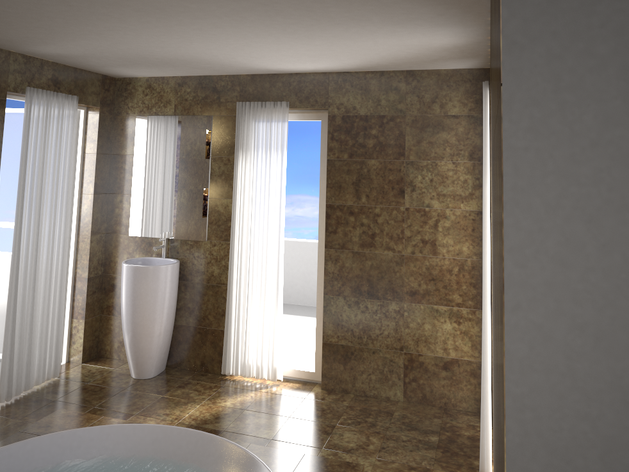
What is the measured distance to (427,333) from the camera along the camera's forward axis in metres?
4.38

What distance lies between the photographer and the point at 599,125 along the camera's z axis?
1.48ft

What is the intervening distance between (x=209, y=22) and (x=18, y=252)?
238 centimetres

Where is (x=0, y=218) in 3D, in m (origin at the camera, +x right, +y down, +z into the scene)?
(-2.80, -0.17, 5.07)

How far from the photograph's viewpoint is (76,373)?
4894 millimetres

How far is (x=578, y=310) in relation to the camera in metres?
0.48

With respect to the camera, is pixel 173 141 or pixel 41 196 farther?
pixel 173 141

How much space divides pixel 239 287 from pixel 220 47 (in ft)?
6.73

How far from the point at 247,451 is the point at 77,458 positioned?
0.96 meters

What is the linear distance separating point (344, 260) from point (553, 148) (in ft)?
13.3

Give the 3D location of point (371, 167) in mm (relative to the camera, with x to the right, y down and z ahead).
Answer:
(453, -533, 4366)

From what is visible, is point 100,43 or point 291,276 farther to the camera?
point 291,276

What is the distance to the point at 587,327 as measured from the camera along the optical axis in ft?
1.56

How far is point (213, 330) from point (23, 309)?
1454mm

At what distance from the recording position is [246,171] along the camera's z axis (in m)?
4.67

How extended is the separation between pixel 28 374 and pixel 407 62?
3.62 meters

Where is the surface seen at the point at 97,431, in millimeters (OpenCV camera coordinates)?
(-1230, 1074, 3491)

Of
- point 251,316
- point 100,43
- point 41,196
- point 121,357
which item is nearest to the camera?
point 100,43

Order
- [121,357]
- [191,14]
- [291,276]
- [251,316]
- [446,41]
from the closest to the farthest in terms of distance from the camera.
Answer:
1. [191,14]
2. [446,41]
3. [251,316]
4. [121,357]
5. [291,276]

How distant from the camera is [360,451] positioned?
376 centimetres

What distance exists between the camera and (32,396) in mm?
4423

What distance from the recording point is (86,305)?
199 inches

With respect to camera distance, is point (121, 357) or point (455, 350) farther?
point (121, 357)
